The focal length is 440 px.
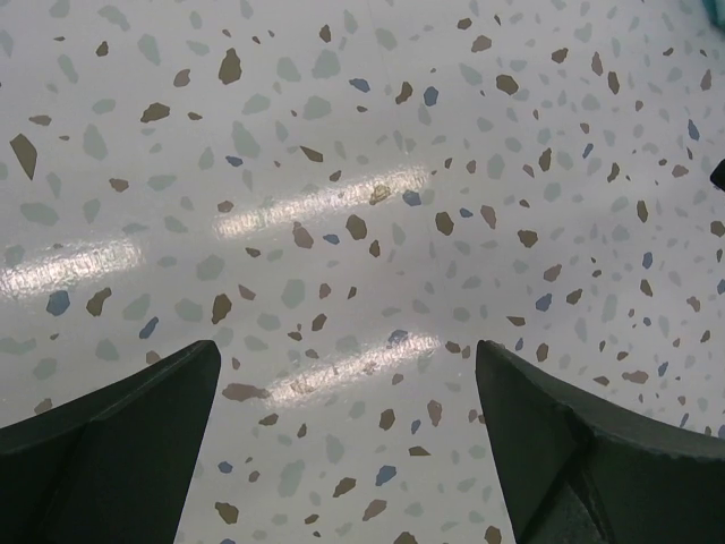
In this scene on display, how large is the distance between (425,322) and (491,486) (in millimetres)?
149

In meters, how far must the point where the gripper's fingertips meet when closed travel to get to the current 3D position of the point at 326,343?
0.17

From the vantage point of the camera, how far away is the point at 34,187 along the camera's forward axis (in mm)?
264

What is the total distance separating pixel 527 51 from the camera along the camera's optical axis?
0.37 metres

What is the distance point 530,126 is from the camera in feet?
1.21

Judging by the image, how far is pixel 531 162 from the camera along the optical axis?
0.37 m

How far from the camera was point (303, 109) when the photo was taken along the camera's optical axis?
1.025ft

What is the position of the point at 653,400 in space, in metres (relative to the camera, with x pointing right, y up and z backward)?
(0.266, -0.117, -0.410)

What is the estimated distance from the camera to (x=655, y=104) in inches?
16.12

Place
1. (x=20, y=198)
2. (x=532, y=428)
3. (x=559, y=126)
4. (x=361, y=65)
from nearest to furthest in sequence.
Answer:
1. (x=532, y=428)
2. (x=20, y=198)
3. (x=361, y=65)
4. (x=559, y=126)

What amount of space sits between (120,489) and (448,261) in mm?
286

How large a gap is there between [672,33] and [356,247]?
0.38m

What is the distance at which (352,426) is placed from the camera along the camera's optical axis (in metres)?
0.32

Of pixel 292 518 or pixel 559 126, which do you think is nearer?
pixel 292 518

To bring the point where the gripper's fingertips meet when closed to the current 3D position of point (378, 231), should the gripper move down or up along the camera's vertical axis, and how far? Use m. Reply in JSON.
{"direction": "up", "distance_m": 0.057}

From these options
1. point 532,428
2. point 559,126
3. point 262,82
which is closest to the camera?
point 532,428

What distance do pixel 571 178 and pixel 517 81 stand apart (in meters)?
0.10

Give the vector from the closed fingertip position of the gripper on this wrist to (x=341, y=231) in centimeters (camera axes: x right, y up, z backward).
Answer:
(-1.2, 5.6, -17.3)

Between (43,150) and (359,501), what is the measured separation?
0.32 metres

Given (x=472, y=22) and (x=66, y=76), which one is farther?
(x=472, y=22)

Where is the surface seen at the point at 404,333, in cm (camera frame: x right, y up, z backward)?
(2.7, -4.4, -33.6)

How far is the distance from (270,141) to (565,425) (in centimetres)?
27.5

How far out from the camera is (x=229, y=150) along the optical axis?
29.8 centimetres

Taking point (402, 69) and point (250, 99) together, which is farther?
point (402, 69)

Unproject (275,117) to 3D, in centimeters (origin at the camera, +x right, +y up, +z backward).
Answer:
(-6.6, 11.0, -30.7)

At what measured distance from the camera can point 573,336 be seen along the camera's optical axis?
0.38 m

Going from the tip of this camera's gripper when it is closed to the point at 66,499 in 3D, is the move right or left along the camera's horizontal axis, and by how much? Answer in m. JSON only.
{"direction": "left", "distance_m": 0.042}
